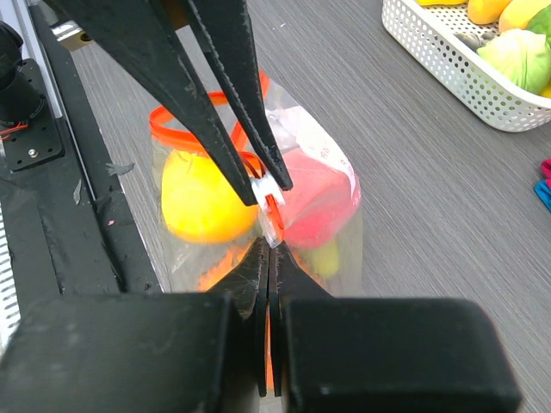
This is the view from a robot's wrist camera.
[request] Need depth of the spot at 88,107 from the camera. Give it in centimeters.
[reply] It's roughly 49.3 centimeters from the lens.
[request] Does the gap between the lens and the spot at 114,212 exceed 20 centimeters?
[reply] Yes.
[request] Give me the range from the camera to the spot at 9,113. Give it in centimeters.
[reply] Estimated at 43.7 centimeters.
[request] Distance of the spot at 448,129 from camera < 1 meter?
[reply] Yes.
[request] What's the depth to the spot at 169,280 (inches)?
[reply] Looks like 14.6 inches.
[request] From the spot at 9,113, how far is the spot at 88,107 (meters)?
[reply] They're about 0.095 meters apart.
